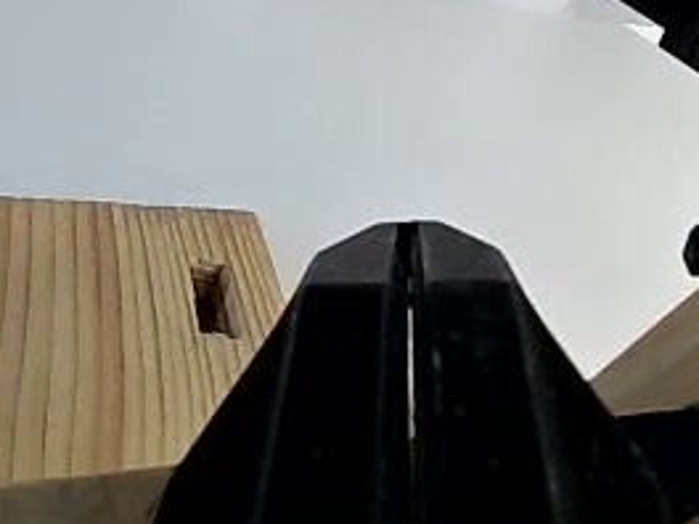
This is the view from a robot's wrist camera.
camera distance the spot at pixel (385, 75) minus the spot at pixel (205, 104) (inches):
3.6
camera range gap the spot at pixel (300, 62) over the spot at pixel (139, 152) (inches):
5.0
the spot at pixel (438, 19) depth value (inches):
24.3
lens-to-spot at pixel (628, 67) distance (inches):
25.8
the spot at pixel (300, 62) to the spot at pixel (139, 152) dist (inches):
6.2
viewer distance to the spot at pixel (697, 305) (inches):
4.1
